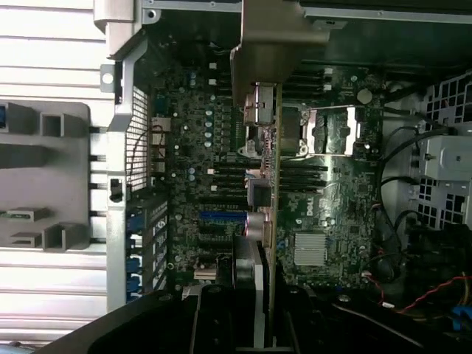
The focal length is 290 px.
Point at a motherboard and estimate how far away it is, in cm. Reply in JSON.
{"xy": [212, 158], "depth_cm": 39.0}
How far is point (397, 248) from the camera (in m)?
0.389
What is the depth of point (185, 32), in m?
0.288
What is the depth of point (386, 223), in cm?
40.1
